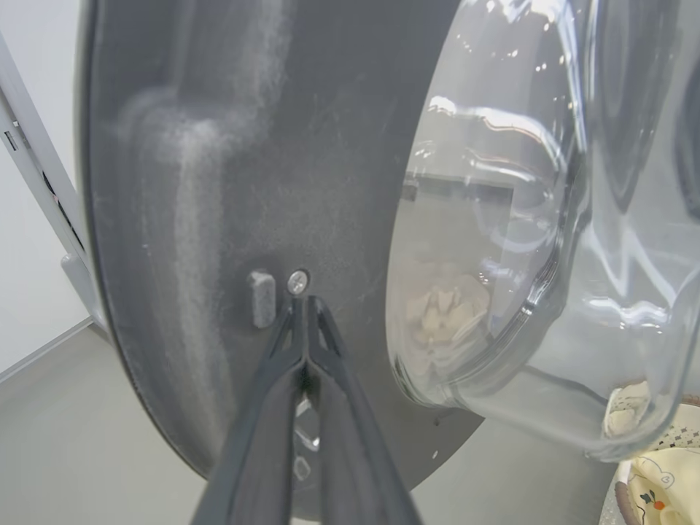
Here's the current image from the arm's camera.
The distance from the camera to point <535, 460> comes out to five hundred fifty-two millimetres.
The picture puts point <561, 463> at a depth of five hundred forty-six millimetres.
Looking through the camera, point <449, 475> is about five hundred forty-four millimetres away.
Point <561, 463> lies at a distance from point <449, 475> of about one hundred fifty-nine millimetres.
The camera is separated from point <666, 480> by four hundred fifty-seven millimetres.
